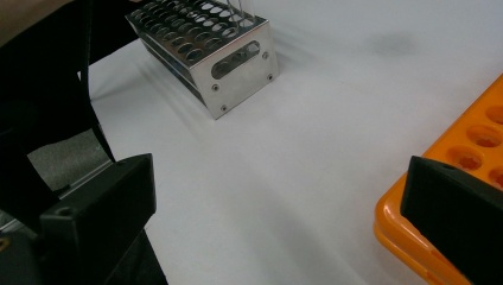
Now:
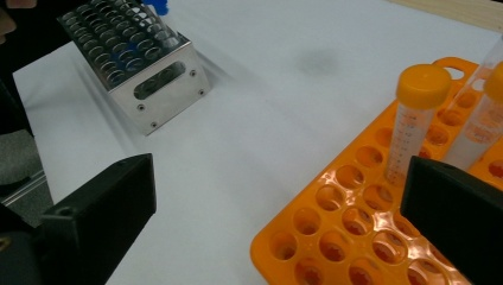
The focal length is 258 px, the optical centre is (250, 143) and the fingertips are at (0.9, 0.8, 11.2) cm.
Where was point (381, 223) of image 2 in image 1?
out of view
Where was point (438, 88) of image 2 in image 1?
out of view
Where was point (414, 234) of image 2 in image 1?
out of view
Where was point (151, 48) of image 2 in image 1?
[227, 28]
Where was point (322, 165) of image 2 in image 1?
[426, 141]
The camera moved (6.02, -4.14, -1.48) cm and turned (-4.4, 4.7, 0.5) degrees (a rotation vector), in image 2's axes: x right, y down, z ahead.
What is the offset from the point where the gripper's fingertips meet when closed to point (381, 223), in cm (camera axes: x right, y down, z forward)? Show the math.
In image 1: out of view, so can't triangulate
Estimated depth ~ 16.1 cm
Right of the camera = (x - centre x) * depth / focal length = (381 - 250) * 16.1 / 258 = 8.2 cm
Down from the camera = (y - centre y) * depth / focal length = (223 - 143) * 16.1 / 258 = 5.0 cm
From the fingertips = (right, down, depth) - fingertips = (8.2, 5.0, 16.1) - (0.9, 0.8, 11.2) = (7.3, 4.2, 4.9) cm
Would the fingertips close on that exact spot? no
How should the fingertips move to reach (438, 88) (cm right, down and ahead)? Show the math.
In image 1: out of view, so can't triangulate
Estimated depth ~ 11.0 cm
Right of the camera = (x - centre x) * depth / focal length = (438 - 250) * 11.0 / 258 = 8.0 cm
Down from the camera = (y - centre y) * depth / focal length = (88 - 143) * 11.0 / 258 = -2.3 cm
From the fingertips = (right, down, depth) - fingertips = (8.0, -2.3, 11.0) - (0.9, 0.8, 11.2) = (7.1, -3.1, -0.2) cm
Would the fingertips close on that exact spot? no
